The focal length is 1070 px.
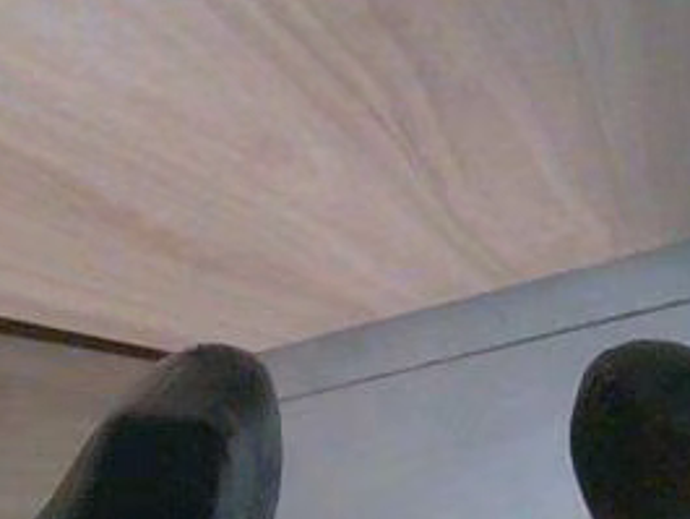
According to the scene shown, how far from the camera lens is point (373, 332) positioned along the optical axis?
2.466 ft

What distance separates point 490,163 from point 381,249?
0.11m

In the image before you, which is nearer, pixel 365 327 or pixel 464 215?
pixel 464 215

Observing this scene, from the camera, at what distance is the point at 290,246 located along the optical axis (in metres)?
0.51

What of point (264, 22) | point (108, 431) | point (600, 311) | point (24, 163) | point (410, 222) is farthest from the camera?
point (600, 311)

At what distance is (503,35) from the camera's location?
33.0cm

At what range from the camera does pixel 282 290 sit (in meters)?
0.60

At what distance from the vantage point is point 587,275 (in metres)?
0.70

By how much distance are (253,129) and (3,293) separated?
184 millimetres

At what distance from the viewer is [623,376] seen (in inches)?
3.58

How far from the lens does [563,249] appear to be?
64.0cm

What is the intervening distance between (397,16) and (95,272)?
0.770 ft

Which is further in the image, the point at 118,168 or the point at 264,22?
the point at 118,168

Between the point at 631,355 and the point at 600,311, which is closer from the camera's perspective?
the point at 631,355

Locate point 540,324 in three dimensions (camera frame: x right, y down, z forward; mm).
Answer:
(131, 43, 710)

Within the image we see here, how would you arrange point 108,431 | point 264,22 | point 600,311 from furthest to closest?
point 600,311, point 264,22, point 108,431

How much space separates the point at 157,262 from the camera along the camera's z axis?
492mm

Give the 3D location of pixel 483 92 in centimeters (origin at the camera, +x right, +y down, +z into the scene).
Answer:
(4.8, -5.9, 37.3)

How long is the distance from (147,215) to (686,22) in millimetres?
216

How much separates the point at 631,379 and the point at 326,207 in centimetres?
37.8

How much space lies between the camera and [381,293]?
66.2 centimetres

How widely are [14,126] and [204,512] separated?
279mm

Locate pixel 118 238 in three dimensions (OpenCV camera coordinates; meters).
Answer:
(-0.096, -0.009, 0.448)
